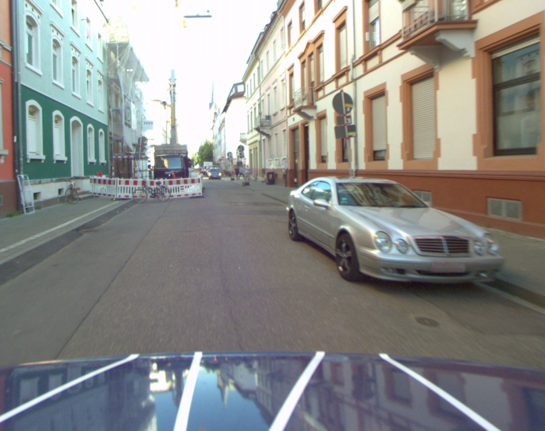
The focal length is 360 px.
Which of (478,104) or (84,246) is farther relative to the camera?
(478,104)

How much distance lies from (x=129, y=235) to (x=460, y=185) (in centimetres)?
801

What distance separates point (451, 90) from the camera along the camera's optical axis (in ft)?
30.7

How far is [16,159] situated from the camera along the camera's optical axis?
33.0 feet

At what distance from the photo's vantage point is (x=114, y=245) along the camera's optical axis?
776cm

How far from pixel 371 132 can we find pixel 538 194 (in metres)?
6.71

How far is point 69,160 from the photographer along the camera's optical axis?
14.7 metres

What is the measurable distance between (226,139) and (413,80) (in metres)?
64.6

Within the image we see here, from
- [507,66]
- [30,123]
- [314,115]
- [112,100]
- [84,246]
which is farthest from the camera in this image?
[112,100]

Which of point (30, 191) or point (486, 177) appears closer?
point (486, 177)

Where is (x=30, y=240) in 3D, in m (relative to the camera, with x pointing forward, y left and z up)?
(7.49, 5.59, -0.63)

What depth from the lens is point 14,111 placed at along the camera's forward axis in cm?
969

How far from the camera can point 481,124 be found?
864 centimetres

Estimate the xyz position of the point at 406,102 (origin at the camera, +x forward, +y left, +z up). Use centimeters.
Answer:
(1122, -374, 336)

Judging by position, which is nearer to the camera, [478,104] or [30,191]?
[478,104]

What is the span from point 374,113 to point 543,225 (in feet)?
23.4

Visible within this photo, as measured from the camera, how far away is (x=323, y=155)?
18.8 meters

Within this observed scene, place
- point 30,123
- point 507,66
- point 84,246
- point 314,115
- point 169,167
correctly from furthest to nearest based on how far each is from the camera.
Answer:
point 169,167
point 314,115
point 30,123
point 507,66
point 84,246

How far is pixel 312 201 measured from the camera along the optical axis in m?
7.66

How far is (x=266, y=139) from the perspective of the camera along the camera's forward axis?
3183 centimetres

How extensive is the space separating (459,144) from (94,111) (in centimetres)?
1759

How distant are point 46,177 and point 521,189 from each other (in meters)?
13.9

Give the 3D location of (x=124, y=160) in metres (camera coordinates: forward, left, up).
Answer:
(27.13, 12.11, 4.39)
